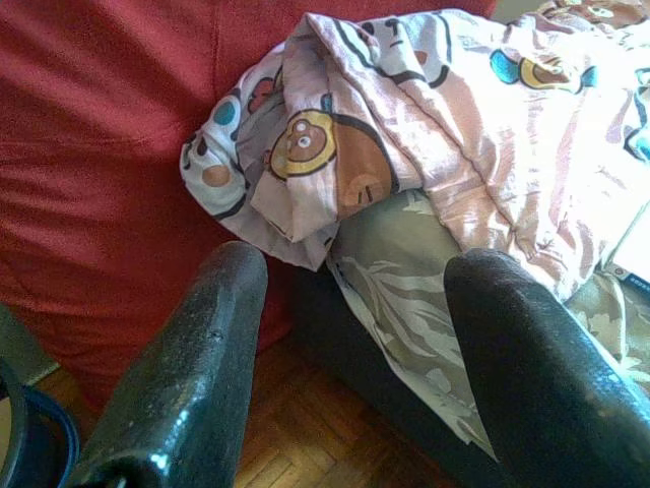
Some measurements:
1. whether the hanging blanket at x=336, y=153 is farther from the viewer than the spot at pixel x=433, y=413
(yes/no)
No
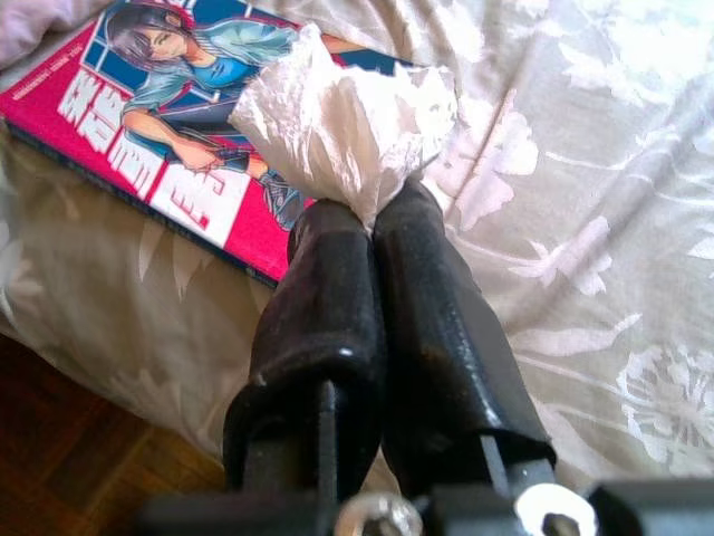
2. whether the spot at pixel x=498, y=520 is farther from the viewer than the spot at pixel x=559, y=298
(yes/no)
No
